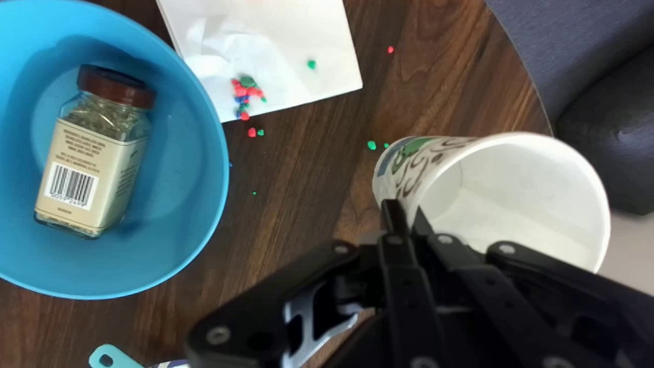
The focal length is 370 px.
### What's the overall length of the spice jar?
108mm

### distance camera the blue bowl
222mm

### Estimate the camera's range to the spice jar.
232mm

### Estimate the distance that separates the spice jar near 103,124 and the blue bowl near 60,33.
56mm

